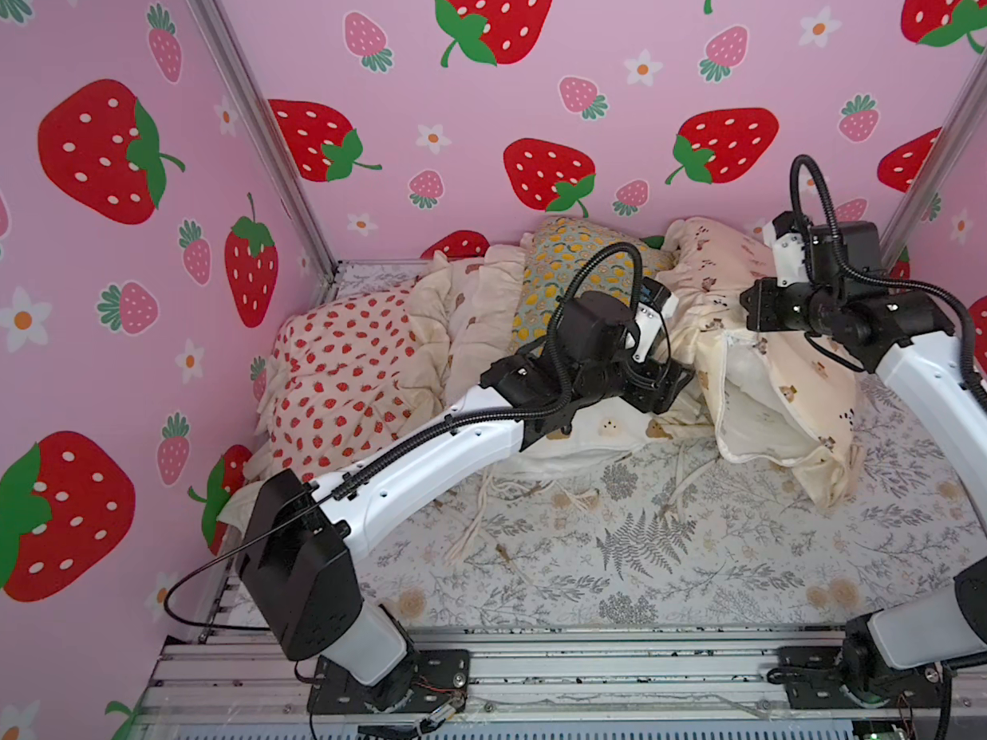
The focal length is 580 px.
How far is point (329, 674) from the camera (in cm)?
75.6
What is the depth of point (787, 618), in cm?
80.8
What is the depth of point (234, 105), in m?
0.947
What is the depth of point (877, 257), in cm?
60.0
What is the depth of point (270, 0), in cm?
85.3
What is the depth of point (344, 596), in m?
0.444
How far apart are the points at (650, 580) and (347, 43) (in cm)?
94.3
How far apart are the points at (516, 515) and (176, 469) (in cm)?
48.2
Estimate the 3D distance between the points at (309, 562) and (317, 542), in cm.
1.4
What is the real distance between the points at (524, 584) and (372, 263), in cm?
74.2
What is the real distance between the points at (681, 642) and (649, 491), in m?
0.214
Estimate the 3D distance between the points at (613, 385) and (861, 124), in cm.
73.9
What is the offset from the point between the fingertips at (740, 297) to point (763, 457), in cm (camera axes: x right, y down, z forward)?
3.6, 22.8, 1.5
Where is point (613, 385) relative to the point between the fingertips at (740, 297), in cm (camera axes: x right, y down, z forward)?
-18.9, 10.5, -17.0
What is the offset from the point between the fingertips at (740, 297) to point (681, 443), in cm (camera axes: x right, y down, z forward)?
-5.6, 23.8, 15.3
